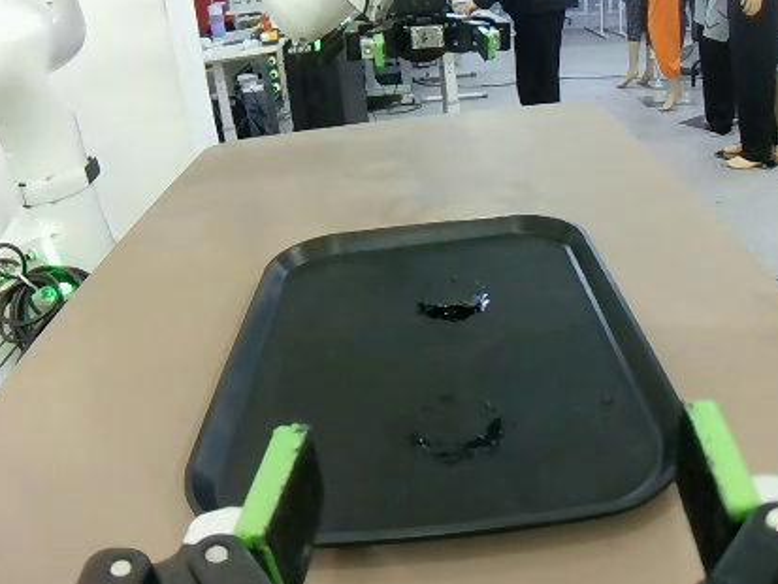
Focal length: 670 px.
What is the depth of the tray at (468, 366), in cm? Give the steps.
Real span ~ 26.4 cm
Edge pixels: (211, 405), (653, 356)
Span in pixels = sqrt((653 - 211)**2 + (405 - 356)**2) = 445 px
Distance = focal length * real span / span in pixels = 670 * 26.4 / 445 = 39.7 cm
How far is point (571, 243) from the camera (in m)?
0.547
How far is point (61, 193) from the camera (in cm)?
76.4
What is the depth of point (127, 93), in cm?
174.6
